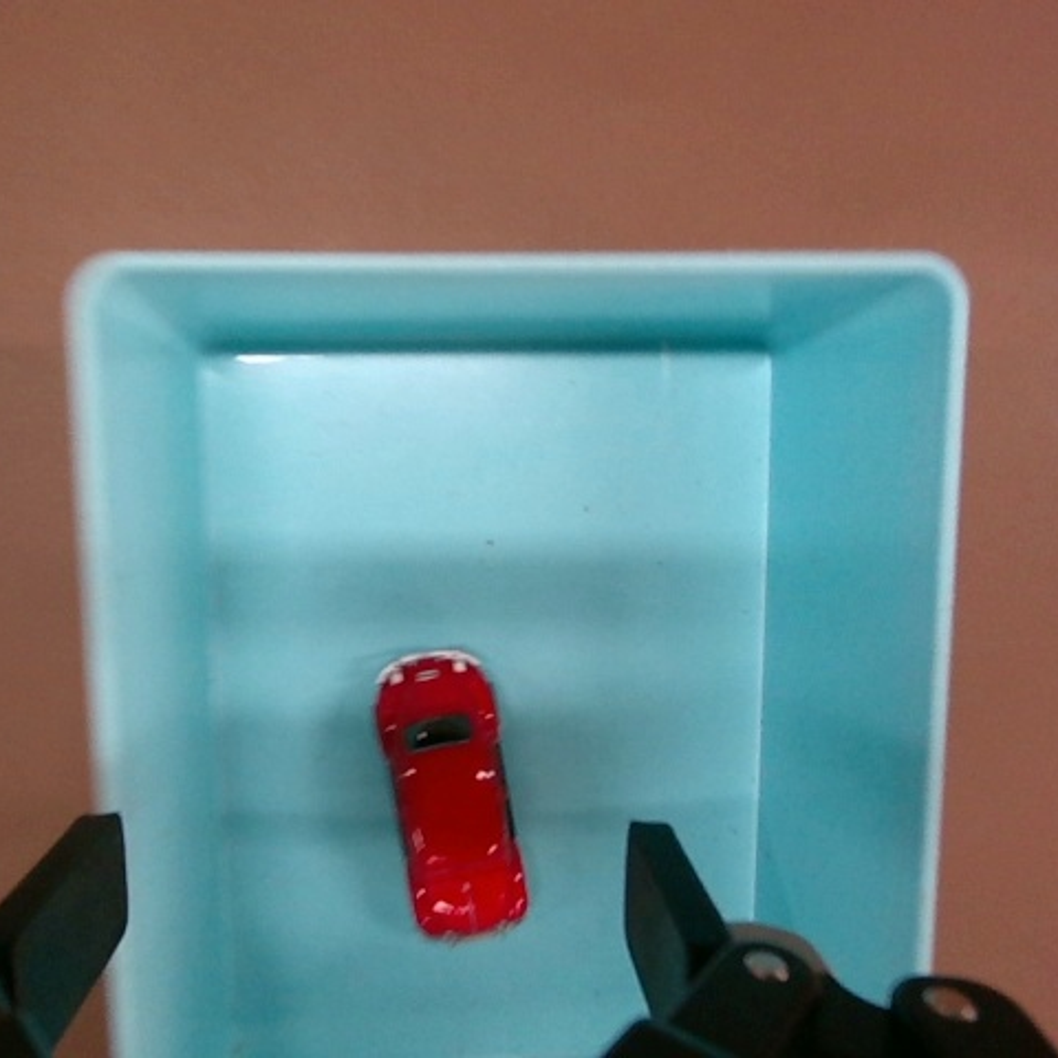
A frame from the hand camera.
Question: Guess the length of the toy. Use a full sentence.
Answer: Based on the photo, the length of the toy is estimated at 10.1 cm.

Question: How wide does the hand have to open to take the toy? Use a full sentence.
Answer: The physical width of the toy comes out to 4.0 cm.

